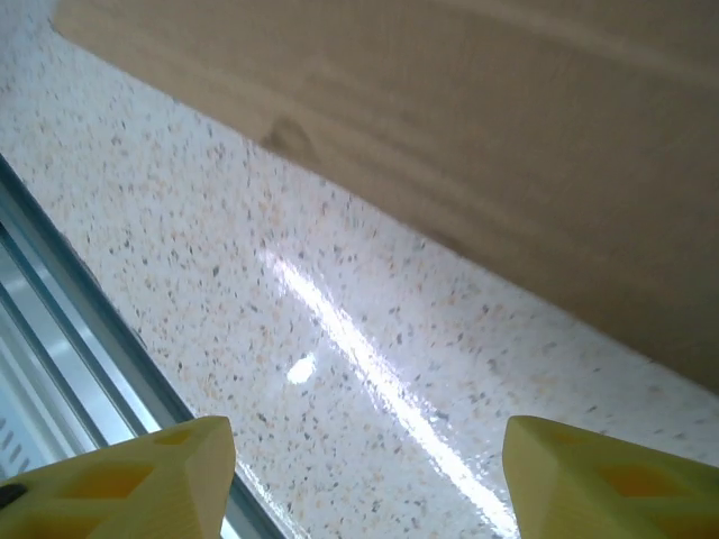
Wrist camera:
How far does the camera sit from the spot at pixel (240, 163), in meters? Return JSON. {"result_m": 0.21}
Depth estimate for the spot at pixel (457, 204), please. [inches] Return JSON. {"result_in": 7}
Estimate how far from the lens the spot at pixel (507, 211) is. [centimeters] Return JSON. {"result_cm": 16}
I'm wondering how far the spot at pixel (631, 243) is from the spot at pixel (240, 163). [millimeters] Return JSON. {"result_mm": 163}
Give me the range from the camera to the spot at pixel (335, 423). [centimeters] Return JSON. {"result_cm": 19}
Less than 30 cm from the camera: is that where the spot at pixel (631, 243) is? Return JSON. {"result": true}
